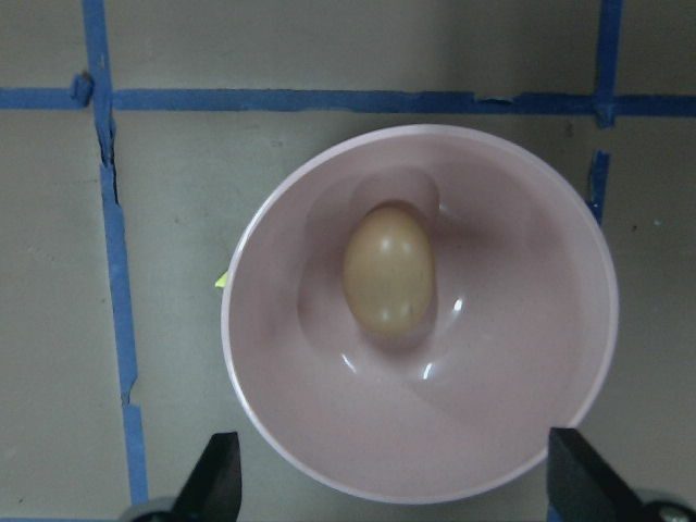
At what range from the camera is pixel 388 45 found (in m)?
0.231

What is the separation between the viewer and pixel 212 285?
258mm

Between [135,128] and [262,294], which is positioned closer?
[262,294]

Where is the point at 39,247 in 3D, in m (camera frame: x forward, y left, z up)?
(0.252, 0.156, 0.008)

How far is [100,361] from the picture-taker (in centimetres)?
26.7

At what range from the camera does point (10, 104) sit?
23.5cm

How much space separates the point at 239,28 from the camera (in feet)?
0.751

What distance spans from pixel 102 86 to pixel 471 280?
196 mm

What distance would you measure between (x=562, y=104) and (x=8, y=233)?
277 millimetres

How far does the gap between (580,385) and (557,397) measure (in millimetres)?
11

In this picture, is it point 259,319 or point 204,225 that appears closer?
point 259,319

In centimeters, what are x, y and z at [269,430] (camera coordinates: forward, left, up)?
(19.2, 3.1, -6.4)

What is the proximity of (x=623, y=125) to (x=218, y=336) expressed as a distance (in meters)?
0.227

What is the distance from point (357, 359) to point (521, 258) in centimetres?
9.2

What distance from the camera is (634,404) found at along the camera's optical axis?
0.907 ft

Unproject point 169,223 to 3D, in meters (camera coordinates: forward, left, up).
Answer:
(0.250, 0.090, 0.020)

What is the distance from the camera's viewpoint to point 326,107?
237mm

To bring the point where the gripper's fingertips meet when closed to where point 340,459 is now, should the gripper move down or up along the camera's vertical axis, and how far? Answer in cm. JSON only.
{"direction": "down", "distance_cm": 2.2}

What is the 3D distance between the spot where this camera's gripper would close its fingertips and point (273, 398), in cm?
6.1

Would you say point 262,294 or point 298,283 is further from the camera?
point 298,283

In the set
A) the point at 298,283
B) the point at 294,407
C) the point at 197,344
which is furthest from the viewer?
the point at 197,344

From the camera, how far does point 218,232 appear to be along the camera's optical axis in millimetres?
251

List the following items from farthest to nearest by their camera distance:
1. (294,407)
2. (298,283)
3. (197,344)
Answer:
(197,344)
(298,283)
(294,407)

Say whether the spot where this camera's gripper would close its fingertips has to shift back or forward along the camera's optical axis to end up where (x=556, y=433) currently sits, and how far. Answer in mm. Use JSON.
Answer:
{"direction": "back", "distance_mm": 19}

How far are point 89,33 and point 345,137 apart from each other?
12.5cm

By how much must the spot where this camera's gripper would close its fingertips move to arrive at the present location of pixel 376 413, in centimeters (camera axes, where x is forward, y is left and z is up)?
(7.2, 0.1, -1.2)

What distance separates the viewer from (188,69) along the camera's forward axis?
9.17 inches
